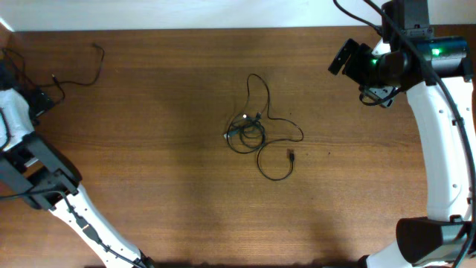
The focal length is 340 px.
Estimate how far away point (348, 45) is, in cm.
62.9
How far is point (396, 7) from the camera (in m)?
0.512
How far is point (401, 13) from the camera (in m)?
0.498
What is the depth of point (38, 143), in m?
0.584
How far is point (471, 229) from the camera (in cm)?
45.8
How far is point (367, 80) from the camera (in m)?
0.602
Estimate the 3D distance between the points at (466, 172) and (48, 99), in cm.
95.4
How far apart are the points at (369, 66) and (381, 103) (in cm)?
9.6
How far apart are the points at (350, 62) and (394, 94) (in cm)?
11.8
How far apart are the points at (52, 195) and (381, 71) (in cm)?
61.3
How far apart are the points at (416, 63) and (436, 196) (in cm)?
17.3
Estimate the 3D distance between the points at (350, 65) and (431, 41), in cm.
17.1
